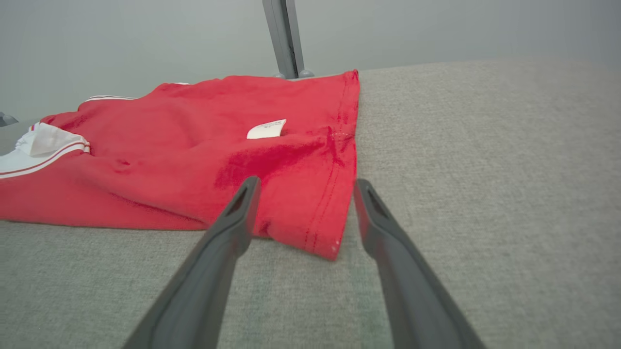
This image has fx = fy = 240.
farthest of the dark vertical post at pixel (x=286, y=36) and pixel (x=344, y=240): dark vertical post at pixel (x=286, y=36)
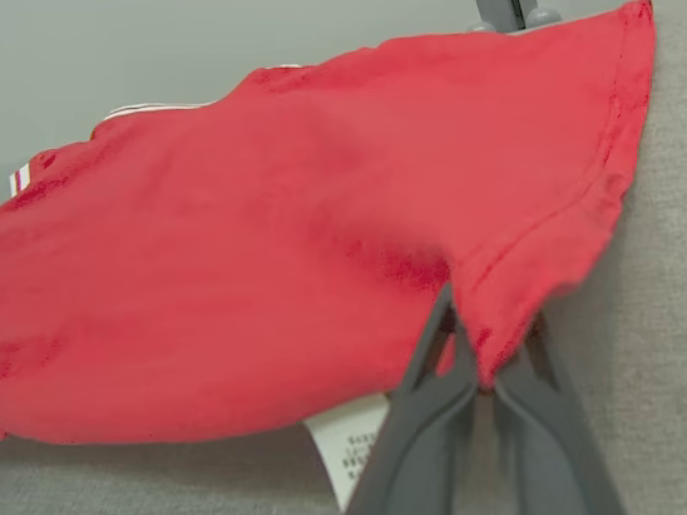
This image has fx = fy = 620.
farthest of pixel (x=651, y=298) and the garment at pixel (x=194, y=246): garment at pixel (x=194, y=246)
